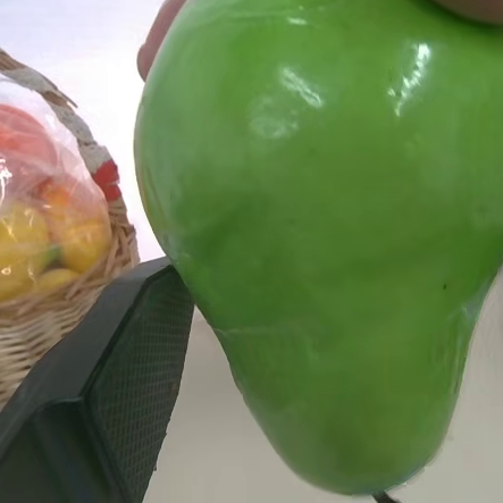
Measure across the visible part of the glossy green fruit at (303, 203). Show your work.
True span ~ 6.2 cm
Endpoints: (134, 140), (495, 276)
Span in the image = sqrt((495 - 134)**2 + (276 - 140)**2) = 386 px
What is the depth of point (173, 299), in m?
0.084
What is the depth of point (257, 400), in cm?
8.3
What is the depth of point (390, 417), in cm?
7.4
